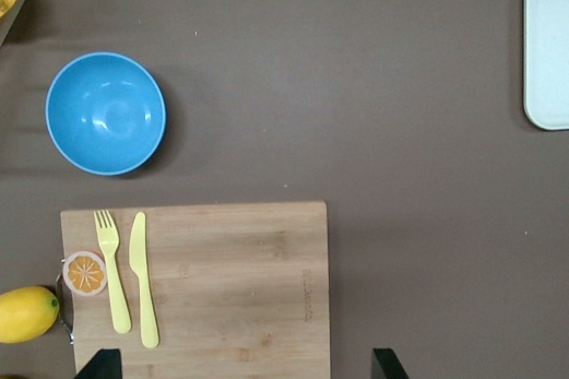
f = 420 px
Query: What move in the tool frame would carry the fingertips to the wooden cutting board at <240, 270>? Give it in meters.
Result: left: 0.032 meters, down: 0.059 meters, forward: 0.359 meters
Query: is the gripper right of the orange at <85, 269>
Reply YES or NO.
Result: YES
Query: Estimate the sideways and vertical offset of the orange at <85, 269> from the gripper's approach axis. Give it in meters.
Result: left: 0.226 meters, down: 0.058 meters
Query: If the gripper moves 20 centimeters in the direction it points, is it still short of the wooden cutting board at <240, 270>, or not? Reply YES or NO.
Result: YES
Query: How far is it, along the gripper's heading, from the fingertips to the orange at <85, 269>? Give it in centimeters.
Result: roughly 35.7 centimeters
